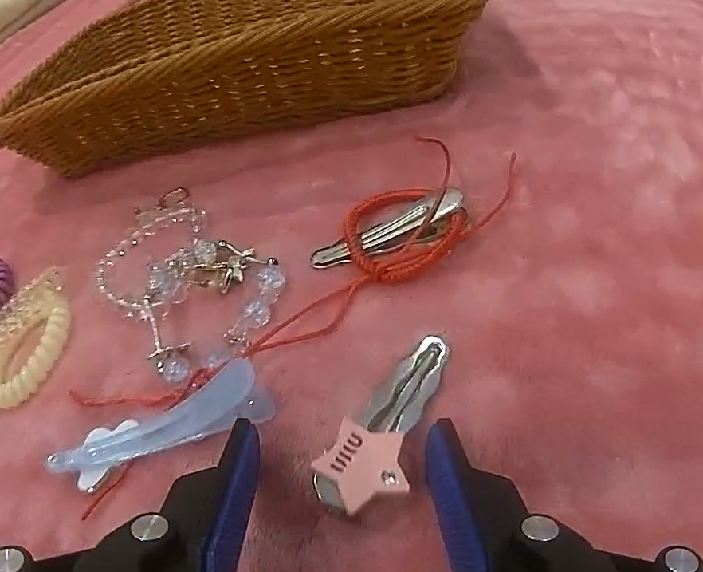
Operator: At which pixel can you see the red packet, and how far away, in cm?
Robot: I can't answer that: there isn't a red packet in the photo.
Operator: Find the real distance, not the image one, between the point at (257,112) and the point at (438,435). (in cm) Roughly is fine. Reply in plain English.
Robot: Approximately 18 centimeters.
Operator: What's the camera depth reading for the point at (580,103) (cm)? Roughly is fine. Reply in plain English.
Robot: Depth: 20 centimeters.
Operator: Check whether the camera can see a wicker basket.
Robot: yes
